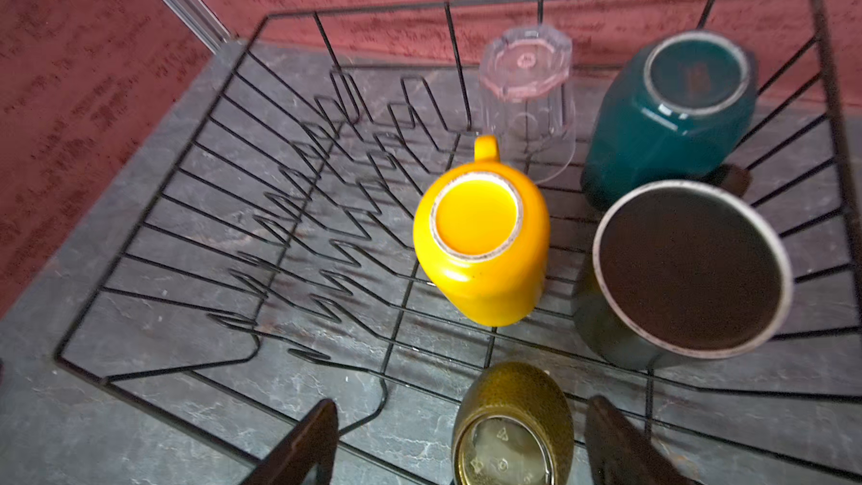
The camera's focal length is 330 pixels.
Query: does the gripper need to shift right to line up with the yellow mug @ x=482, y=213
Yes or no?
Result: Yes
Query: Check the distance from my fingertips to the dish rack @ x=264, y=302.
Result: About 318mm from the dish rack @ x=264, y=302.
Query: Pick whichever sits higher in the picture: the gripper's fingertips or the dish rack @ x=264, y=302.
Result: In the picture, the dish rack @ x=264, y=302 appears higher than the gripper's fingertips.
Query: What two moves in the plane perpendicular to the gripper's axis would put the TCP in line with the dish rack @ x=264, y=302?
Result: You'd move 198mm to the left and 127mm down.
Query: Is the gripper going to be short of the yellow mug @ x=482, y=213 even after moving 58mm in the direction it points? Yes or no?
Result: Yes
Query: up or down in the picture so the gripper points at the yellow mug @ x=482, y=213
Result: Looks like up.
